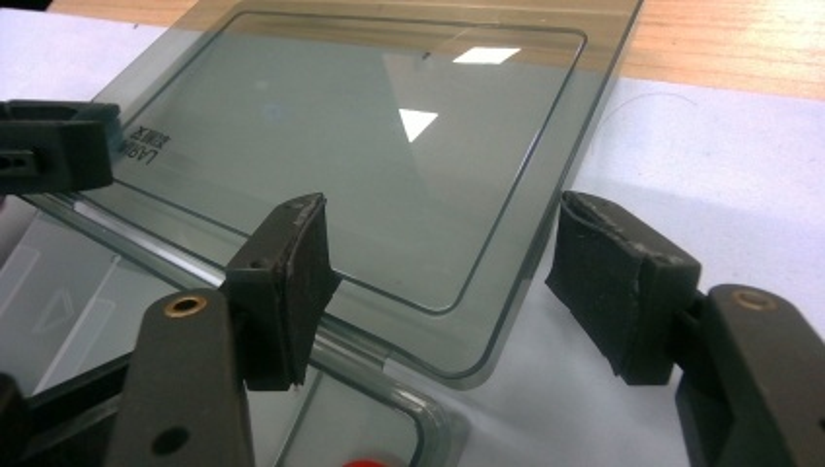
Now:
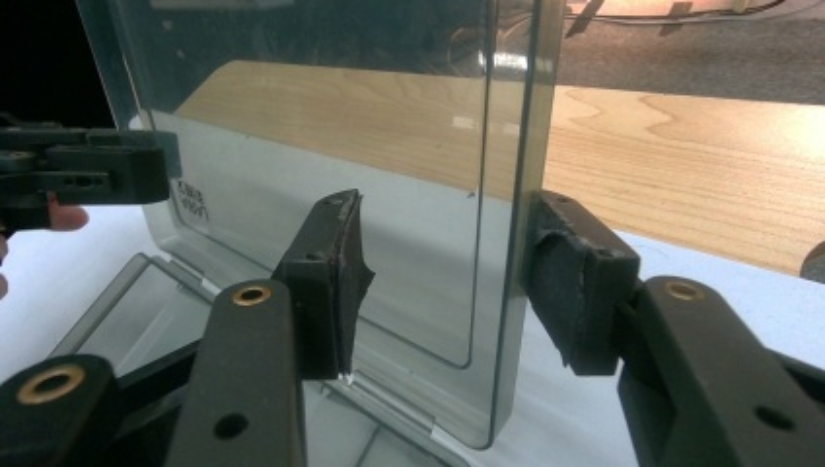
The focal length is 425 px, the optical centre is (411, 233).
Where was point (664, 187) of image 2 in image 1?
[674, 24]
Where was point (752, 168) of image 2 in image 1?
out of view
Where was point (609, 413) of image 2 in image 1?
hidden
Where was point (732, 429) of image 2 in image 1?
on the gripper
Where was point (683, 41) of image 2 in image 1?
out of view
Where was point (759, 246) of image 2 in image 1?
[804, 82]
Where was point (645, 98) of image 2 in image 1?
out of view
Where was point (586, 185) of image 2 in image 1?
hidden
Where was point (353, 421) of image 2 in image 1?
hidden
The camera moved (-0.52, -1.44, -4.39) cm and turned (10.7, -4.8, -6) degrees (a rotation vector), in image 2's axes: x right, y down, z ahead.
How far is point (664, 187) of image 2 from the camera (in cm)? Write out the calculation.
Same point in image 1: (674, 24)
Lens distortion: small
With the camera's turn undone = (674, 24) rotated by (-10.7, 4.8, 6) degrees = (723, 136)
Disparity in x = 723 - 664 = 59 px
Pixels from centre = 723 - 411 = 312 px
Depth = (focal length * move right - pixels from centre * move ahead) / disparity = (425 * (-0.52) - 312 * (-4.39)) / 59 = (-221 - (-1369.68)) / 59 = 1148.68 / 59 = 19.5 cm
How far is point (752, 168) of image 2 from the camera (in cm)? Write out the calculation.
Same point in image 1: out of view, so can't triangulate
Depth ~ 18.6 cm
